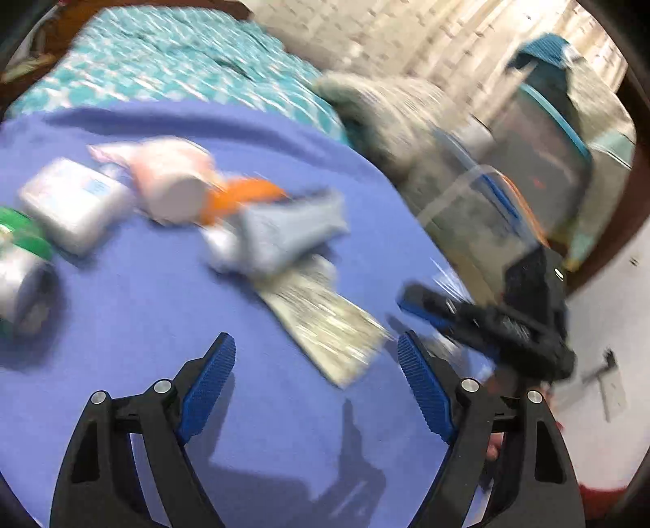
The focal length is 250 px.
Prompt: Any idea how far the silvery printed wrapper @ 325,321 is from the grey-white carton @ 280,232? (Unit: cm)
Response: From the silvery printed wrapper @ 325,321 to the grey-white carton @ 280,232 it is 7.5cm.

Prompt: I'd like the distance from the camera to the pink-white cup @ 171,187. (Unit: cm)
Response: In camera coordinates, the pink-white cup @ 171,187 has a depth of 15.6cm.

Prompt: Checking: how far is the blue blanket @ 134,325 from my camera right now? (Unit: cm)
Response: The camera depth at the blue blanket @ 134,325 is 12.3cm.

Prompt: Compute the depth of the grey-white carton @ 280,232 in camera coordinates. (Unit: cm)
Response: The grey-white carton @ 280,232 appears at a camera distance of 16.0cm.

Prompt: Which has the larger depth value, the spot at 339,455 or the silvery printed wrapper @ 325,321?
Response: Of the spot at 339,455 and the silvery printed wrapper @ 325,321, the one farther from the camera is the silvery printed wrapper @ 325,321.

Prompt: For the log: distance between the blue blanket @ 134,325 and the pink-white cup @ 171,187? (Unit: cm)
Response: In the real scene, the blue blanket @ 134,325 and the pink-white cup @ 171,187 are separated by 10.2cm, point to point.

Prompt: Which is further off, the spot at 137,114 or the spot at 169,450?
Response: From the camera's viewpoint, the farther of the spot at 137,114 and the spot at 169,450 is the spot at 137,114.

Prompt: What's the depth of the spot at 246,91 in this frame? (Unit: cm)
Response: The distance between the lens and the spot at 246,91 is 51.1cm.

